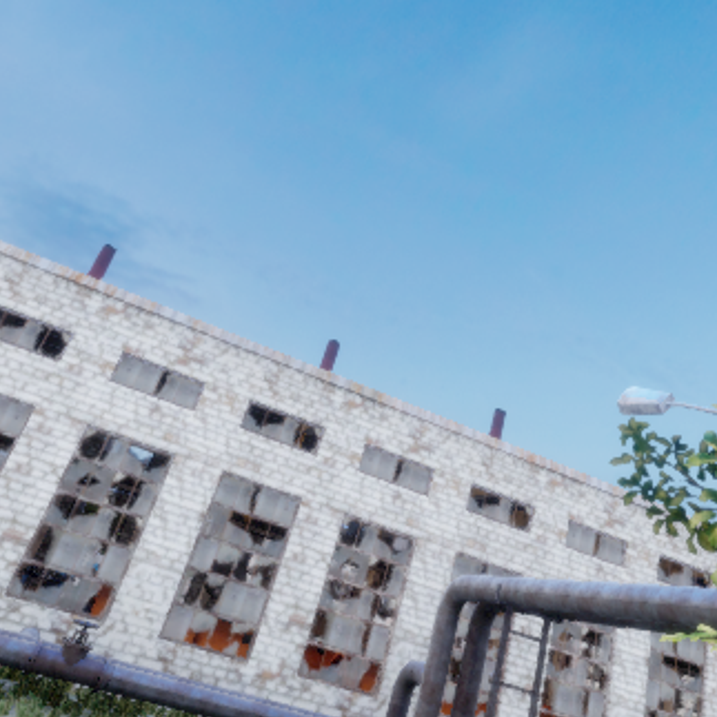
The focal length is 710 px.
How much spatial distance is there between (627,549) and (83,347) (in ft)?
72.5

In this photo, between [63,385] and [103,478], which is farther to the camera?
[103,478]

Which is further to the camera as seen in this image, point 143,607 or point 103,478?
point 103,478

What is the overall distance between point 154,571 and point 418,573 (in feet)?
29.2

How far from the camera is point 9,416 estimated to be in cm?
4000

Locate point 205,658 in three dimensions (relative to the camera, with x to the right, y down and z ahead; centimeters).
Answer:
(-453, 892, 2342)

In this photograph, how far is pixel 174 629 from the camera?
26.1 m

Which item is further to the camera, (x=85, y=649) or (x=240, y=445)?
(x=240, y=445)

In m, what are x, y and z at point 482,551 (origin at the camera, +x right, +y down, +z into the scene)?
(4.73, 7.00, 27.17)

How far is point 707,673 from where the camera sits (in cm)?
2918

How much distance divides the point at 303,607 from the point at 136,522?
19.1 meters

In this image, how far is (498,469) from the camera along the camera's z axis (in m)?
28.2

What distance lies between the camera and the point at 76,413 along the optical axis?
77.8 feet

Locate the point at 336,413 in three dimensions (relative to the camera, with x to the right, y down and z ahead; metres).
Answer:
(-0.71, 1.87, 26.51)

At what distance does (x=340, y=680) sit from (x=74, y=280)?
680 inches

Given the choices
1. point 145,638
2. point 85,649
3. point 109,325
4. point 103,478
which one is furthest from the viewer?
point 103,478

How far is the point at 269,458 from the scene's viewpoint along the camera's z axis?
83.2ft

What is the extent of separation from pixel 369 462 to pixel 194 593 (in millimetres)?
12622

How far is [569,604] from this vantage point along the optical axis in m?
14.0

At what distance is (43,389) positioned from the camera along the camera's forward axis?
2354 centimetres

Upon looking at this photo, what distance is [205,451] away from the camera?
81.1 ft

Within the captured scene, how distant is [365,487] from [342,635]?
20.2 m

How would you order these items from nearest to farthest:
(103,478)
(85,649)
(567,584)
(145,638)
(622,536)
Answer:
1. (567,584)
2. (85,649)
3. (145,638)
4. (622,536)
5. (103,478)
